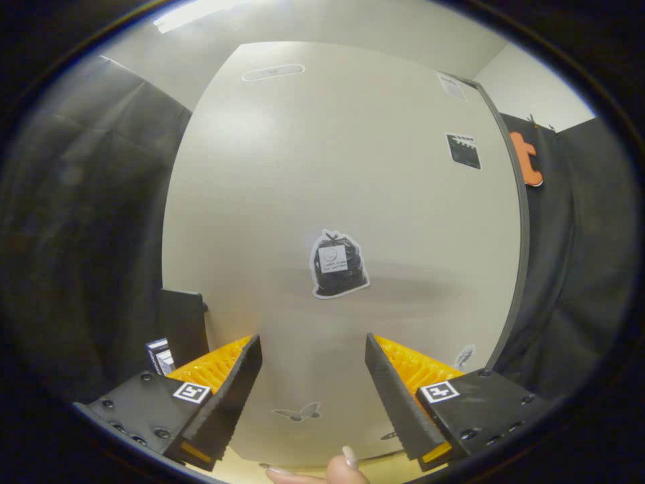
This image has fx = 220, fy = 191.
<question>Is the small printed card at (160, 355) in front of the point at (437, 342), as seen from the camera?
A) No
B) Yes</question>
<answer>A) No</answer>
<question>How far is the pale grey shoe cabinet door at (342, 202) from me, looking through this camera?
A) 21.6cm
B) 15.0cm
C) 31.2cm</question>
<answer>B) 15.0cm</answer>
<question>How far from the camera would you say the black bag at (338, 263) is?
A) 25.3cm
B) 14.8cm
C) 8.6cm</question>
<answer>B) 14.8cm</answer>
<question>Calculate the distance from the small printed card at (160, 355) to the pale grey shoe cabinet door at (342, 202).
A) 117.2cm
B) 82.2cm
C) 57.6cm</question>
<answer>C) 57.6cm</answer>
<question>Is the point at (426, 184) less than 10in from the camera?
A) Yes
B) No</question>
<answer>A) Yes</answer>
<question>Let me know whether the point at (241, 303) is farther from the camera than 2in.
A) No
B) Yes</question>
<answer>B) Yes</answer>
